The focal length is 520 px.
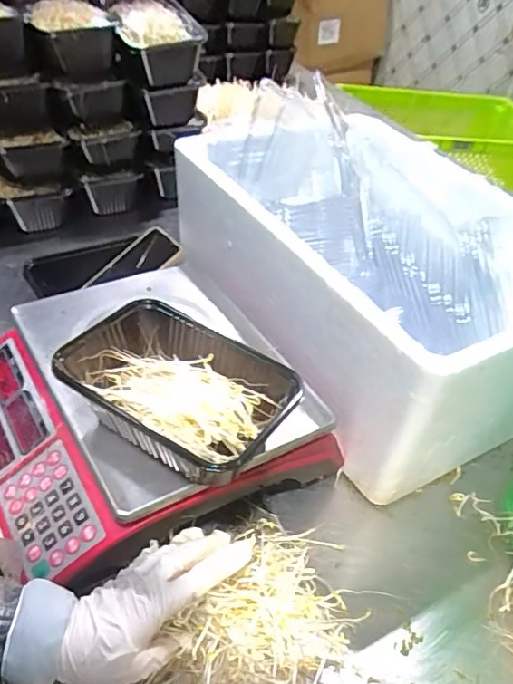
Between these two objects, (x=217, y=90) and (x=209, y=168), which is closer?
(x=209, y=168)

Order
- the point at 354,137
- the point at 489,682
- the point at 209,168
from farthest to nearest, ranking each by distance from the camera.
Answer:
1. the point at 354,137
2. the point at 209,168
3. the point at 489,682

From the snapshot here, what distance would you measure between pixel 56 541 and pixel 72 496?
41mm

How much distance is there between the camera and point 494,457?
60.2 centimetres

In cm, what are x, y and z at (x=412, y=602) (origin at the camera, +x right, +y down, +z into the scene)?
(14.9, 24.9, 44.3)

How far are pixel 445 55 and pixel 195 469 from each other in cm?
267.4

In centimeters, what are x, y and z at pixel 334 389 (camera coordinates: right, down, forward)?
(8.3, 5.6, 54.2)

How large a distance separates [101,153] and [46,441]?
2.020 ft

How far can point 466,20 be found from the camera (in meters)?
2.49

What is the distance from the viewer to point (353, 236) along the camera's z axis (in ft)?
2.24

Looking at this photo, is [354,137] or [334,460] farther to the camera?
[354,137]

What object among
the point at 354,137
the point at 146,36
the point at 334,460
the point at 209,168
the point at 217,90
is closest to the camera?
the point at 334,460

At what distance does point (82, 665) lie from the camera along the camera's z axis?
31.3 cm

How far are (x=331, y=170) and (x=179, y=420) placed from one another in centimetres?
51.4

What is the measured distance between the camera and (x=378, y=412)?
48.6 centimetres

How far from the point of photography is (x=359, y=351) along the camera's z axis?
1.591 feet

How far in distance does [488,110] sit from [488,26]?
1.886ft

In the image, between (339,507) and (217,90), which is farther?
(217,90)

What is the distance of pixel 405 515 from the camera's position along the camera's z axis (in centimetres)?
52.8

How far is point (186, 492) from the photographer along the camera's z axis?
41.8cm

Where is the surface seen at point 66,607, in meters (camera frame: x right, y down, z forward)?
(-0.136, 0.191, 0.339)

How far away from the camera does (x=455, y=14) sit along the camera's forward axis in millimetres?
2527

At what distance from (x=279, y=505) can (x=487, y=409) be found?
0.766ft
